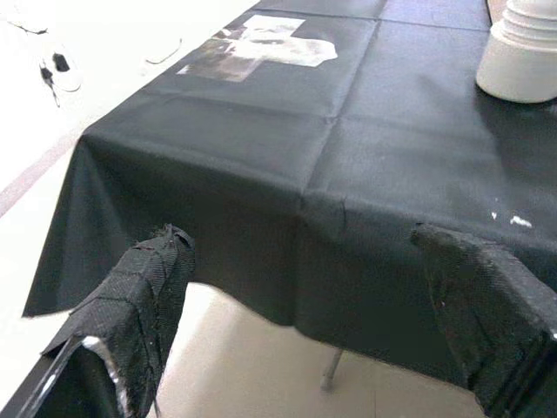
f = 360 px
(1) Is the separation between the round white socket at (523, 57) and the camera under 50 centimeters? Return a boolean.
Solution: true
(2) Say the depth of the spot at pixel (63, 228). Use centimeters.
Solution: 25.3 centimeters
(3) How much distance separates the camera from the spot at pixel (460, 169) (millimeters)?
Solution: 215 millimeters
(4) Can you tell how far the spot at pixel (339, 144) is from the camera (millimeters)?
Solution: 235 millimeters
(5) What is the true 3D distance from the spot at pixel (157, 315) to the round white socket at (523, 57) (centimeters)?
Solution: 29.2 centimeters
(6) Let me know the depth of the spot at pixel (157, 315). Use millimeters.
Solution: 73 millimeters
